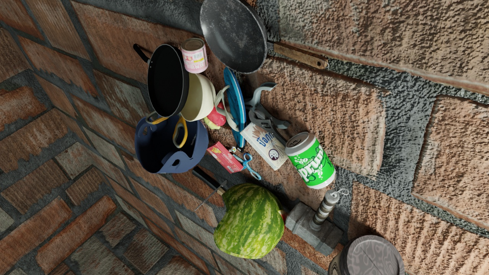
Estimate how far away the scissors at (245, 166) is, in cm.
124.2
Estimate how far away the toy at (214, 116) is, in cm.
112.8
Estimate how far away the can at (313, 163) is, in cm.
92.2
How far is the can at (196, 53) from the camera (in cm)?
98.0
